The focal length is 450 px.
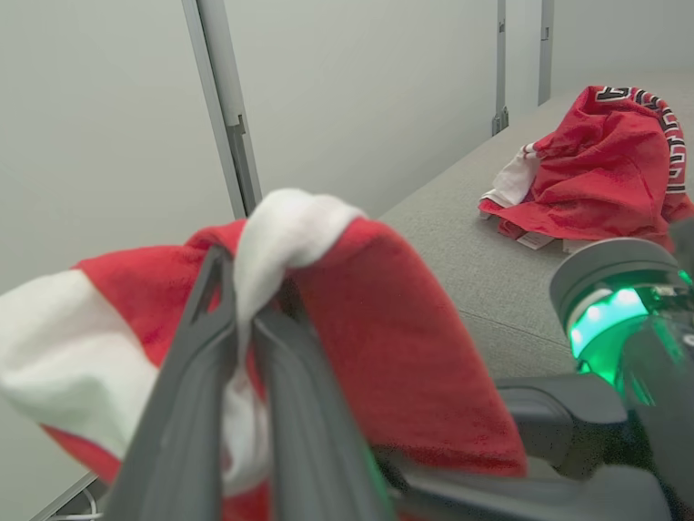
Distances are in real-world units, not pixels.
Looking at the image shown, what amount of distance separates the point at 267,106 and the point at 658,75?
0.851 m

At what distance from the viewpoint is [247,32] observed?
69.3 centimetres

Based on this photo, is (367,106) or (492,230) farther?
(367,106)

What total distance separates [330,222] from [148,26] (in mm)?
630

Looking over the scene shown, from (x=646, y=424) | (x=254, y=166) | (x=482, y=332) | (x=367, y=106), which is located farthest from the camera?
(x=367, y=106)

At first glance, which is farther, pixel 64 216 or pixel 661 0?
pixel 661 0

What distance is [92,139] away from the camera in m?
0.533

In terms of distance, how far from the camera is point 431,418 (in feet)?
0.358

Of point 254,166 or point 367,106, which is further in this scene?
point 367,106

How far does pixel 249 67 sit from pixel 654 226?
58.6 centimetres

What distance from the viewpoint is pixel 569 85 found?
1.493 meters

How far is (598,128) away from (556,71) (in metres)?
1.219

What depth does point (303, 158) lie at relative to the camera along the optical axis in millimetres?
877

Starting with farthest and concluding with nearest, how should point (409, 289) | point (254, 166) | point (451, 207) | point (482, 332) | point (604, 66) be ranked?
point (604, 66), point (254, 166), point (451, 207), point (482, 332), point (409, 289)

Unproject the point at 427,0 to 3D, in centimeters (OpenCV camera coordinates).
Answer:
(20.0, -63.7, 109.5)

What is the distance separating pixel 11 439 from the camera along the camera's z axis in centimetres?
54.1

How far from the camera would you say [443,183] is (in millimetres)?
736

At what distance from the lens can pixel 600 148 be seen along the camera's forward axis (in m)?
0.468

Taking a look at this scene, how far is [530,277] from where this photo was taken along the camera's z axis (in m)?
0.488

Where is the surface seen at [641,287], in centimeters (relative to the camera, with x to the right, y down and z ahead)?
(9.2, 0.8, 16.0)

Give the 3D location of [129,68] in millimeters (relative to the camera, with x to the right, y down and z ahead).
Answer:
(-294, -264, 550)

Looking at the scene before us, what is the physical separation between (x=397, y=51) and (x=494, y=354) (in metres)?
0.816

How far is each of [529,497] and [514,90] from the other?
66.95 inches
